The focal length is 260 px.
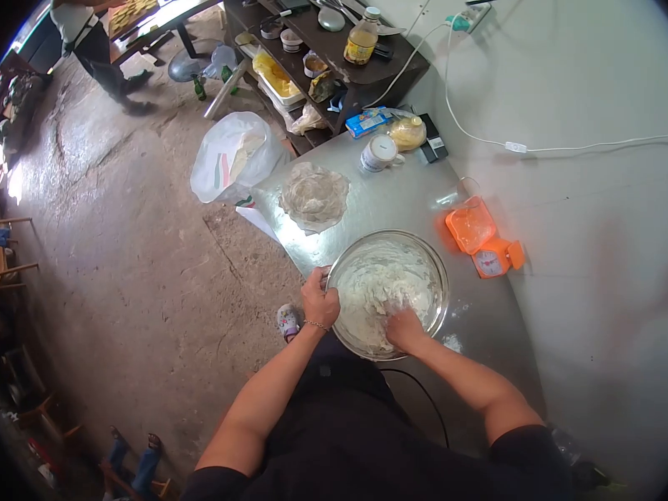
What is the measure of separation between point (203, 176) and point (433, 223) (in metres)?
0.805

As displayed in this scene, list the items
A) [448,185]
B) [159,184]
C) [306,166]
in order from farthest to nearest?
[159,184] → [448,185] → [306,166]

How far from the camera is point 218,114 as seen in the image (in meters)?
1.397

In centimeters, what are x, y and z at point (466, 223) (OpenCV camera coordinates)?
(44.2, -9.2, 77.8)

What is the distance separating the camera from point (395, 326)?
585mm

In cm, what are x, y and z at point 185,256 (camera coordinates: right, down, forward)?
(-89.8, 3.3, 136.3)

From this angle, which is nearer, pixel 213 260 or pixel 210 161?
pixel 210 161

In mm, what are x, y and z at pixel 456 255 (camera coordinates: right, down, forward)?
(404, 17, 783)

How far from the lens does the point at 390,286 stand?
2.091ft

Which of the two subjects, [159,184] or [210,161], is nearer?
[210,161]

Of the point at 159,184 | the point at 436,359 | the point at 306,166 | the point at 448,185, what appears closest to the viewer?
the point at 436,359

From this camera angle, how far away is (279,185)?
27.45 inches

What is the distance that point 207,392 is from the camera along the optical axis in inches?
52.33

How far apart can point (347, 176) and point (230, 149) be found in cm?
51.7

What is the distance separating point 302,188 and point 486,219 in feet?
1.995

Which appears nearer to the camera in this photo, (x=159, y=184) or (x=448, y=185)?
(x=448, y=185)

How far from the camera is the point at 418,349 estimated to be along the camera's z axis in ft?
1.721

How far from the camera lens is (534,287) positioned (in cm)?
69.8

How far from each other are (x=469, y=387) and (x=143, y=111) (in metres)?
2.328

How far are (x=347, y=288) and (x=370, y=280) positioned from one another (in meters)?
0.069

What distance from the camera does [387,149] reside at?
2.101ft

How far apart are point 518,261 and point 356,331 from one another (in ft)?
1.760

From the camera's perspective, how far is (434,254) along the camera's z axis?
0.603 m
